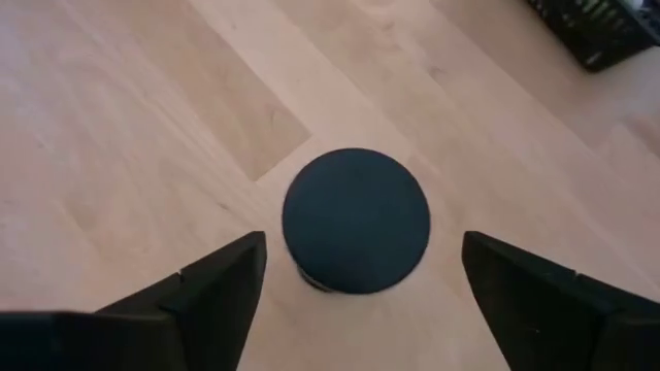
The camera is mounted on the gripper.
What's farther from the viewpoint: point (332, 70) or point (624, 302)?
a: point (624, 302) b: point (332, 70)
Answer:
b
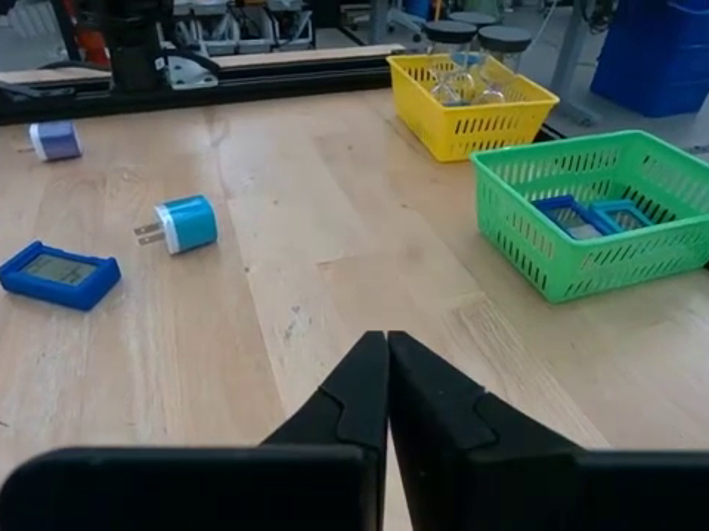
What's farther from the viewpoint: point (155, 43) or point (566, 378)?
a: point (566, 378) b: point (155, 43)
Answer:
b
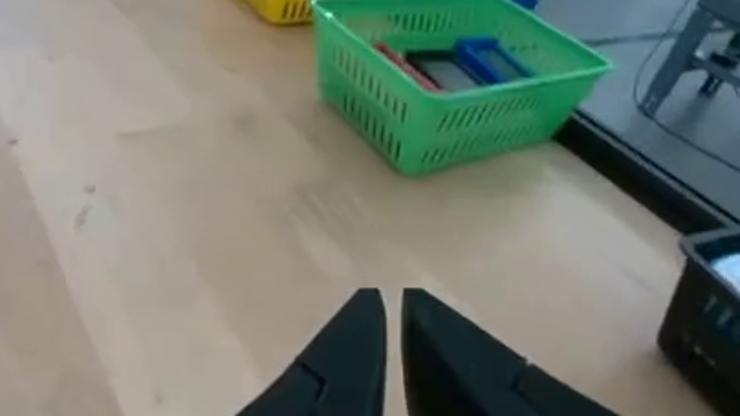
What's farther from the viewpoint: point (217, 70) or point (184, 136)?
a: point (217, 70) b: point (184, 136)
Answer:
a
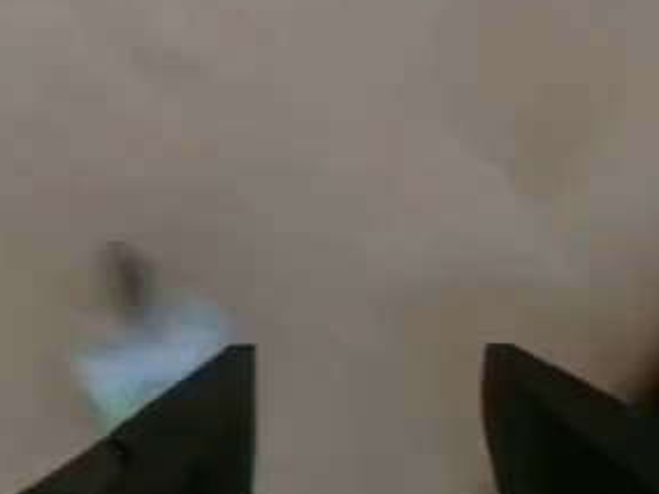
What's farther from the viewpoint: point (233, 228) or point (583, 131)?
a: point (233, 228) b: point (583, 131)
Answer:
b
